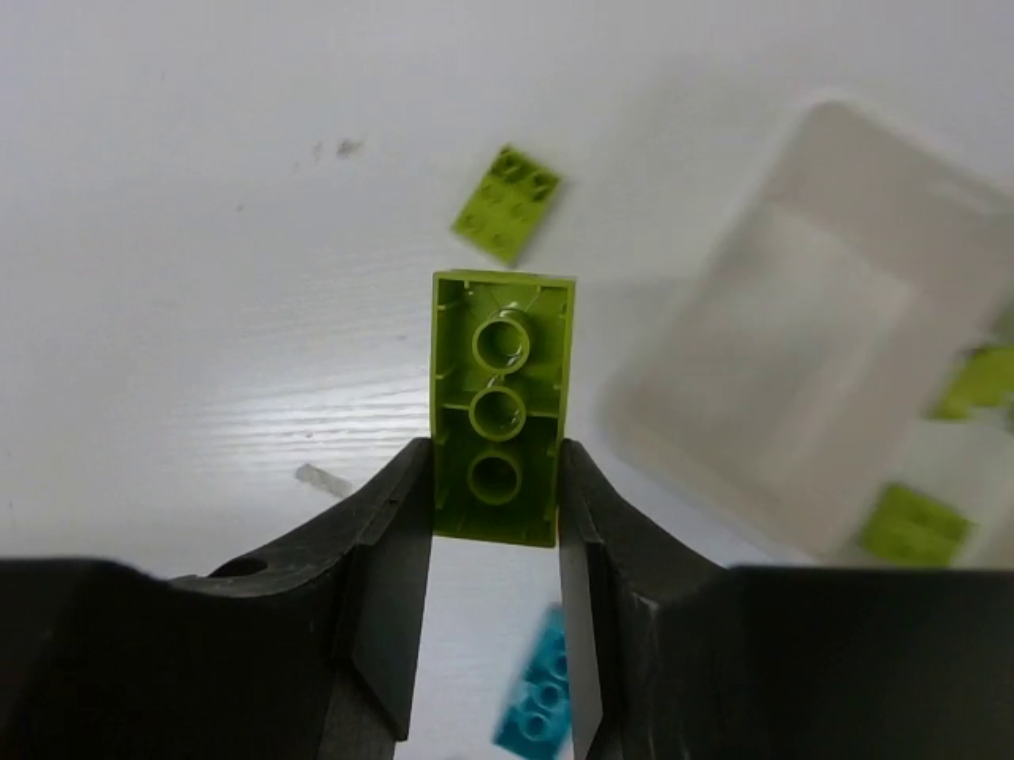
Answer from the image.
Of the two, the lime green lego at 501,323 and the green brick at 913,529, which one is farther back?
the green brick
